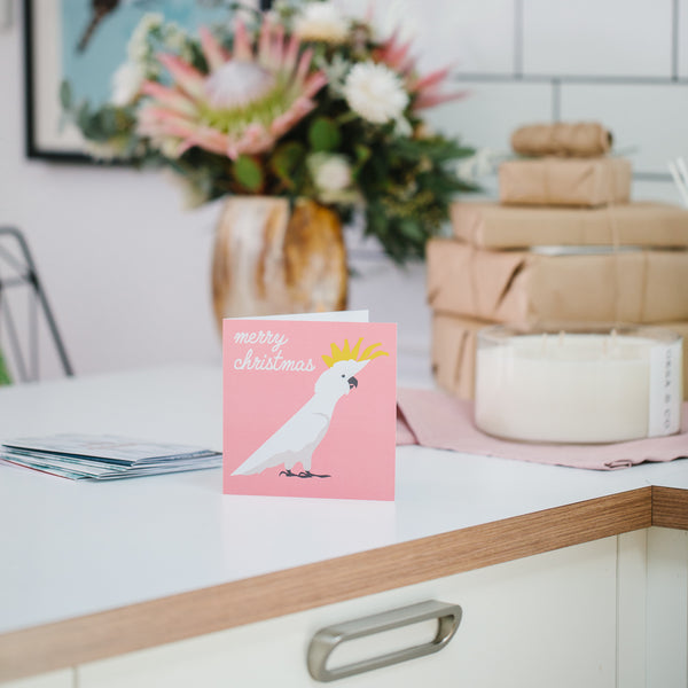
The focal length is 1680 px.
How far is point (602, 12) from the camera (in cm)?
185.4
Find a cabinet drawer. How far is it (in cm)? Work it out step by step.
Position in the image: (481, 653)
Opposite edges: (81, 675), (614, 611)
Size in the image = sqrt((614 - 81)^2 + (675 - 611)^2) = 537 px
True size: about 37.9 cm
Depth = focal length * true size / size in the image = 1680 * 37.9 / 537 = 118.6 cm
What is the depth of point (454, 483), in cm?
127.1
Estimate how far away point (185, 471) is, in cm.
130.7
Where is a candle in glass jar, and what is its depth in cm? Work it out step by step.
Position in the image: (578, 385)
Opposite edges: (477, 385), (679, 383)
Size in the image = sqrt((679 - 477)^2 + (385 - 383)^2) = 202 px
True size: about 16.6 cm
Depth = focal length * true size / size in the image = 1680 * 16.6 / 202 = 138.1 cm
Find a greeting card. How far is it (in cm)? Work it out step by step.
Position in the image: (310, 408)
Opposite edges: (275, 319), (346, 498)
Size in the image = sqrt((346 - 275)^2 + (498 - 319)^2) = 193 px
True size: about 14.0 cm
Depth = focal length * true size / size in the image = 1680 * 14.0 / 193 = 121.9 cm
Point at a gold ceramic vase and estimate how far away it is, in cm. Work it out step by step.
Position in the image: (278, 258)
Opposite edges: (212, 259), (345, 258)
Size in the image = sqrt((345 - 212)^2 + (259 - 258)^2) = 133 px
True size: about 14.6 cm
Depth = focal length * true size / size in the image = 1680 * 14.6 / 133 = 184.4 cm
